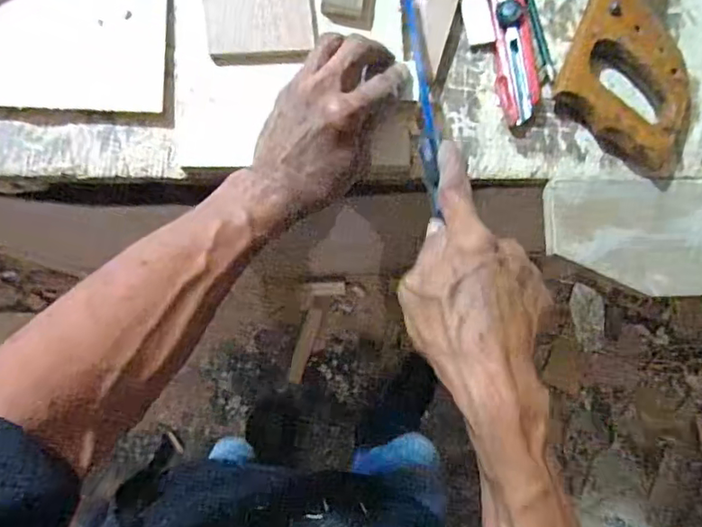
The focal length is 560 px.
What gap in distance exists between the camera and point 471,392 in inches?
11.28

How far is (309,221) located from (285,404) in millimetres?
413

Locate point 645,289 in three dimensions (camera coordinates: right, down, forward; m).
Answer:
(0.247, 0.022, 0.462)

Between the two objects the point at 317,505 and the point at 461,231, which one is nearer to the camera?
the point at 461,231

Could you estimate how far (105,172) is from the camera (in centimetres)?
42.7

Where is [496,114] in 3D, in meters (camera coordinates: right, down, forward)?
(0.123, -0.124, 0.469)

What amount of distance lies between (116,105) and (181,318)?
211 millimetres

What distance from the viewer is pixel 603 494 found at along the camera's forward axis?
1.291m

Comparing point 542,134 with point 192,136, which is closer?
point 192,136

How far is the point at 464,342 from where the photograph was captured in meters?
0.292

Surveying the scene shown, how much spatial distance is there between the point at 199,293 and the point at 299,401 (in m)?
0.977

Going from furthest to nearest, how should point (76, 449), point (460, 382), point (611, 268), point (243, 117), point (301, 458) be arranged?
point (301, 458)
point (611, 268)
point (243, 117)
point (460, 382)
point (76, 449)

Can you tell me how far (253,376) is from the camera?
4.099 feet

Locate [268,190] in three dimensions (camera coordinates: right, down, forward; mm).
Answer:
(-54, -47, 368)

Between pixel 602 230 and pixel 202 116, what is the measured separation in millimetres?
338

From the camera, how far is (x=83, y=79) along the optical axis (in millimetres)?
424

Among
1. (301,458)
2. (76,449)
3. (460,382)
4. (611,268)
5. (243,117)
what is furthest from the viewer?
(301,458)

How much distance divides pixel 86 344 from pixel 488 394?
0.200 m

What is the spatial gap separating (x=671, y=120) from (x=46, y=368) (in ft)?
1.608

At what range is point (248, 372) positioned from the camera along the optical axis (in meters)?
1.248

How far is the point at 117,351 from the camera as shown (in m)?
0.276

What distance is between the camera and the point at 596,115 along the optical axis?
0.454 metres

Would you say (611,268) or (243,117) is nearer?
(243,117)
